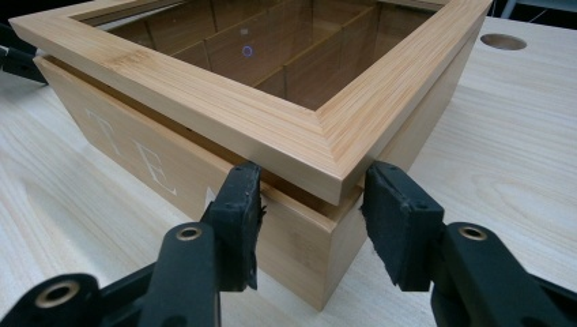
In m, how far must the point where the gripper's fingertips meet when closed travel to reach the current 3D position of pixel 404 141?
0.070

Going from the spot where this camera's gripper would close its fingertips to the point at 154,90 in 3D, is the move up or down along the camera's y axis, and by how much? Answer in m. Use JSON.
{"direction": "up", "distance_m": 0.033}

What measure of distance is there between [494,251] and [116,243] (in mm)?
191

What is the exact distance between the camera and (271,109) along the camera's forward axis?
0.097 metres

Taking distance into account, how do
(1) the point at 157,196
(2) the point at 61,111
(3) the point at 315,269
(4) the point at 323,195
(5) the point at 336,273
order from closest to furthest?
(4) the point at 323,195 → (3) the point at 315,269 → (5) the point at 336,273 → (1) the point at 157,196 → (2) the point at 61,111

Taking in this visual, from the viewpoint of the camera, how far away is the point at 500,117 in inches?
10.00

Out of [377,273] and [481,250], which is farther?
[377,273]

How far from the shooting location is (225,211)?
0.069 metres

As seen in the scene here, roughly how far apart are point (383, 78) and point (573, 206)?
0.169 metres

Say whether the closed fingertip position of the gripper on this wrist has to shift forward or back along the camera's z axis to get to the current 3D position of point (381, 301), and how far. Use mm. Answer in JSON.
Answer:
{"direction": "forward", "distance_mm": 37}

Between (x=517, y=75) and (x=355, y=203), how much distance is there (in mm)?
317

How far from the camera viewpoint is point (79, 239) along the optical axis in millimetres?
182

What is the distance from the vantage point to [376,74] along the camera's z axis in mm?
124

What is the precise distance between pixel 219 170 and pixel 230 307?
8.1 cm

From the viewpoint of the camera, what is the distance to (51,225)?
190mm

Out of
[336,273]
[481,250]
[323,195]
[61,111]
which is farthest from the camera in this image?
[61,111]

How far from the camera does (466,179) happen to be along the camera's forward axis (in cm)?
20.6

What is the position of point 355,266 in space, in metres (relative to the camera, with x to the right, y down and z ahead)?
(0.037, 0.057, 0.163)

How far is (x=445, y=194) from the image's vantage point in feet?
0.644

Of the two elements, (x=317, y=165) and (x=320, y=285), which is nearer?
(x=317, y=165)

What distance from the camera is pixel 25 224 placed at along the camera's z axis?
7.51 inches

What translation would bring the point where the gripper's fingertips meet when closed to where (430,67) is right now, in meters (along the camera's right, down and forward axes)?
(0.055, -0.049, 0.019)

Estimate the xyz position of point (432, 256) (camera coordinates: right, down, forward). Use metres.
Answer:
(0.035, 0.022, 0.071)

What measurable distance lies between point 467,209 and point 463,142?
69 millimetres

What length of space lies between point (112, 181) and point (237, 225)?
0.186 m

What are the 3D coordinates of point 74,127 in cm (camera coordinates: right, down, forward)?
(-19.2, -3.2, 26.3)
